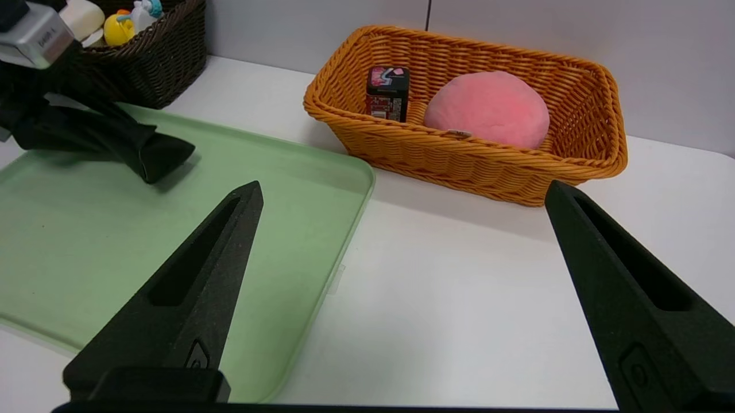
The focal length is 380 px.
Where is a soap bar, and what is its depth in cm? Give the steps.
Pixel: (389, 78)
Opposite edges: (367, 91), (407, 94)
Size in the image = √((407 - 367)² + (94 - 91)²) = 40 px
True size ≈ 3.9 cm
Depth = focal length × true size / size in the image = 380 × 3.9 / 40 = 37.0 cm
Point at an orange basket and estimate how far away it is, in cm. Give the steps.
Pixel: (503, 172)
Opposite edges: (308, 88), (626, 145)
Size in the image = √((626 - 308)² + (145 - 88)²) = 323 px
True size ≈ 29.0 cm
Depth = focal length × true size / size in the image = 380 × 29.0 / 323 = 34.1 cm
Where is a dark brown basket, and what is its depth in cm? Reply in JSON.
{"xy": [141, 72], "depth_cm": 42.7}
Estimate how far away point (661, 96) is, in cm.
42.2
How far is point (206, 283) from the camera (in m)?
0.082
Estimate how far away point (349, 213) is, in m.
0.372
